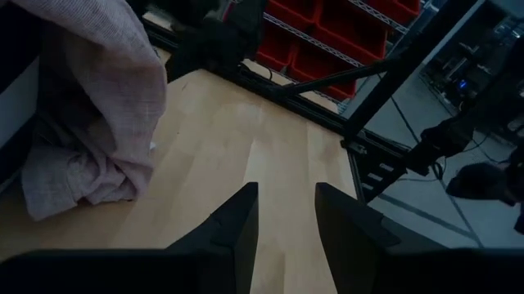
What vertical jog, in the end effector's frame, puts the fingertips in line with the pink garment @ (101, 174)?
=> 5.3 centimetres down.
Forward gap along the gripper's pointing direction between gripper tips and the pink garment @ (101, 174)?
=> 13.1 centimetres.
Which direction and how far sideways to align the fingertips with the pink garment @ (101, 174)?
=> 16.6 centimetres to the left.
